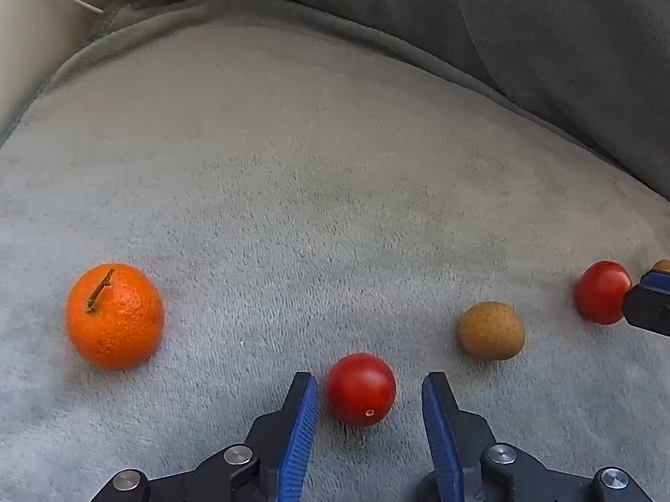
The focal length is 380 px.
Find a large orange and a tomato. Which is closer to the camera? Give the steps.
Large orange: pixel (115, 313), depth ≈ 9.9 cm
Tomato: pixel (362, 386), depth ≈ 12.1 cm
Depths: 9.9 < 12.1
Closer: large orange
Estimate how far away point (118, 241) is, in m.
0.131
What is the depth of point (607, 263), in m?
0.169
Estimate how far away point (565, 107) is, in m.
0.223
